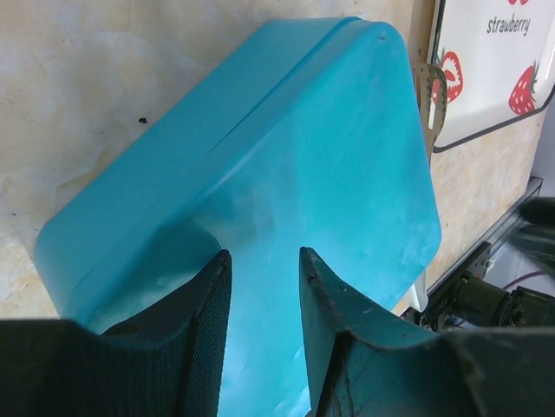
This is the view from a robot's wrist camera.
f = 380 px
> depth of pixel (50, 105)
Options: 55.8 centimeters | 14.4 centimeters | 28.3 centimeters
14.4 centimeters
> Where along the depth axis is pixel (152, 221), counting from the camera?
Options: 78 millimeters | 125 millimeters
125 millimeters
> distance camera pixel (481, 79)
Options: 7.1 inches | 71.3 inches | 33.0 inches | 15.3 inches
15.3 inches
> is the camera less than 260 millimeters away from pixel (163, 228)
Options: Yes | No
Yes
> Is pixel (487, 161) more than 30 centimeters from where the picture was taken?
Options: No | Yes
Yes
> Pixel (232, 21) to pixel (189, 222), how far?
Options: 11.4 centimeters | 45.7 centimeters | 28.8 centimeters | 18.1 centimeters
11.4 centimeters
